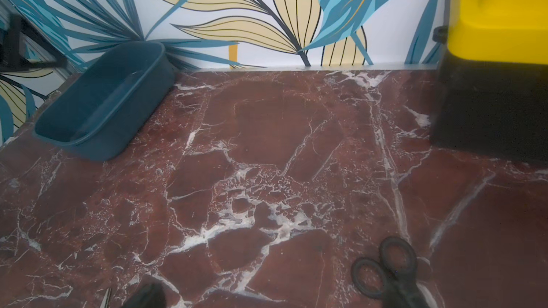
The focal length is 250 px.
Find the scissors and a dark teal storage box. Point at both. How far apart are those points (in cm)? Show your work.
Scissors: pixel (398, 275), depth ~ 23.1 cm
Dark teal storage box: pixel (100, 129), depth ~ 38.8 cm
Difference across the image ~ 41.3 cm
Depth difference = 38.8 - 23.1 = 15.7 cm
Total distance = sqrt(difference across the image**2 + depth difference**2) = sqrt(41.3**2 + 15.7**2) = 44.2 cm
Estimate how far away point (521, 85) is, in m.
0.193
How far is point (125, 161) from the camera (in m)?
0.417
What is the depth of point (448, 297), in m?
0.222
